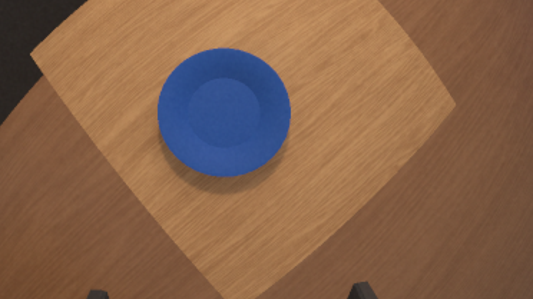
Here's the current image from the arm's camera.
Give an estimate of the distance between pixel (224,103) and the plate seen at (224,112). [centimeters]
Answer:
1.0 centimeters
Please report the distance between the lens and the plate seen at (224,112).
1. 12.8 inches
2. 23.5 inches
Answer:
1
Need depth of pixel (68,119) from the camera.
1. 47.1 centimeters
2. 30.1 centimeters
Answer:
2
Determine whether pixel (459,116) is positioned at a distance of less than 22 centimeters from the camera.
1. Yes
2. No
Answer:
2
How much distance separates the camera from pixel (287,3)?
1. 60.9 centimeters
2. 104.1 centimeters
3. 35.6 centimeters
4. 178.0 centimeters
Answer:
3
